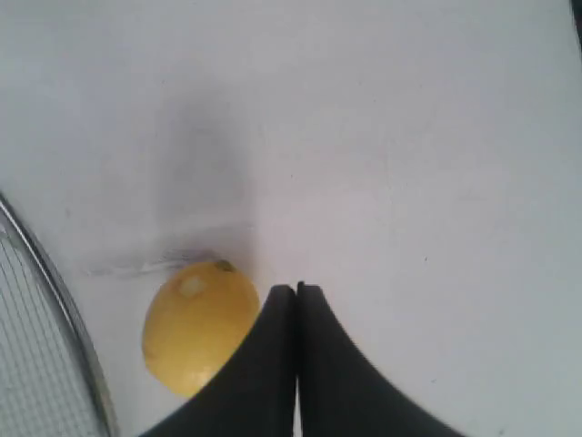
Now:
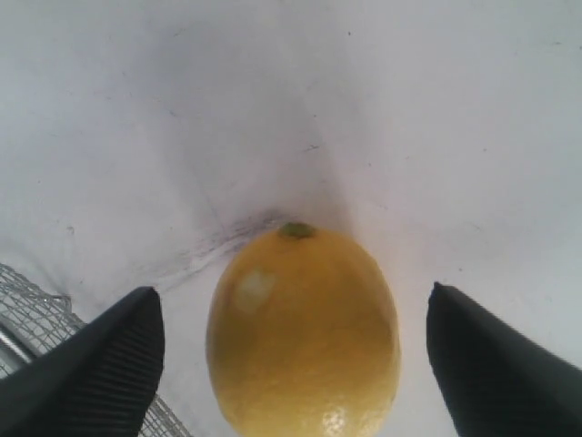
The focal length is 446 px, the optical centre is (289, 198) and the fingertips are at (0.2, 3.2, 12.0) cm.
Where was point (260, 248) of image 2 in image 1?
[201, 267]
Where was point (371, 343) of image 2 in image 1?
[241, 334]
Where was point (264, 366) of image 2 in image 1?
[185, 326]
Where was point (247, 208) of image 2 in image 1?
[195, 244]
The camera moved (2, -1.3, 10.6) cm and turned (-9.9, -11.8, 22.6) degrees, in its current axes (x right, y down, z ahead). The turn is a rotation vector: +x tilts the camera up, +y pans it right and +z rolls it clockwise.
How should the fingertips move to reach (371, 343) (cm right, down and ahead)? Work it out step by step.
Same point in image 1: (241, 334)
Lens distortion: small
With the camera's turn undone = (241, 334) rotated by (9.9, 11.8, -22.6) degrees = (371, 246)
Shift in y = 246 − 343 = -97 px
Pixels from centre = 246 − 198 = 48 px
Depth = (focal length × move down − pixels from centre × move ahead) / shift = (446 × (-1.3) − 48 × 10.6) / (-97) = (-579.8 − 508.8) / (-97) = -1088.6 / (-97) = 11.2 cm
Right of the camera = (x − centre x) × depth / focal length = (371 − 289) × 11.2 / 446 = 2.1 cm
Down from the camera = (y − centre y) × depth / focal length = (343 − 198) × 11.2 / 446 = 3.6 cm
Offset = (right, down, depth) − fingertips = (2.1, 3.6, 11.2) − (0.2, 3.2, 12.0) = (1.9, 0.4, -0.8) cm
Between the fingers? yes
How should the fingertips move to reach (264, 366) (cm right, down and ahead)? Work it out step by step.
Same point in image 1: (185, 326)
Lens distortion: small
With the camera's turn undone = (185, 326) rotated by (9.9, 11.8, -22.6) degrees = (318, 257)
Shift in y = 257 − 366 = -109 px
Pixels from centre = 257 − 198 = 59 px
Depth = (focal length × move down − pixels from centre × move ahead) / shift = (446 × (-1.3) − 59 × 10.6) / (-109) = (-579.8 − 625.4) / (-109) = -1205.2 / (-109) = 11.1 cm
Right of the camera = (x − centre x) × depth / focal length = (264 − 289) × 11.1 / 446 = -0.6 cm
Down from the camera = (y − centre y) × depth / focal length = (366 − 198) × 11.1 / 446 = 4.2 cm
Offset = (right, down, depth) − fingertips = (-0.6, 4.2, 11.1) − (0.2, 3.2, 12.0) = (-0.8, 1.0, -0.9) cm
Between the fingers? yes
